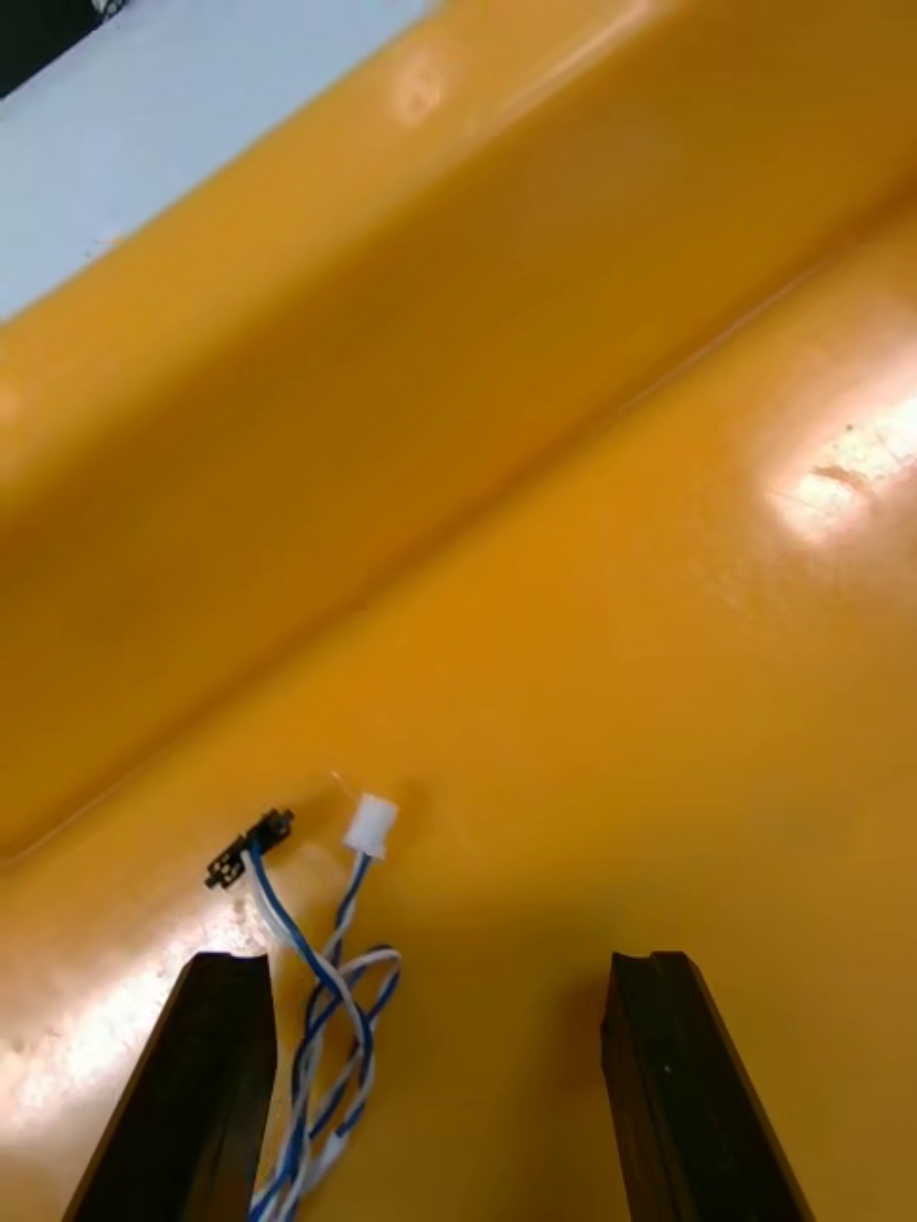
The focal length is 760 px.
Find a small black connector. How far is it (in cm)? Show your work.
Pixel: (268, 829)
Endpoints: (206, 884), (290, 812)
Apparent size = sqrt((290 - 206)^2 + (884 - 812)^2) = 111 px
True size ≈ 1.8 cm
Distance = focal length * true size / apparent size = 760 * 1.8 / 111 = 12.3 cm
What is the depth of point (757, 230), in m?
0.10
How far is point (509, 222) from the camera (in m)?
0.07
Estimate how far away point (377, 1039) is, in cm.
11.2
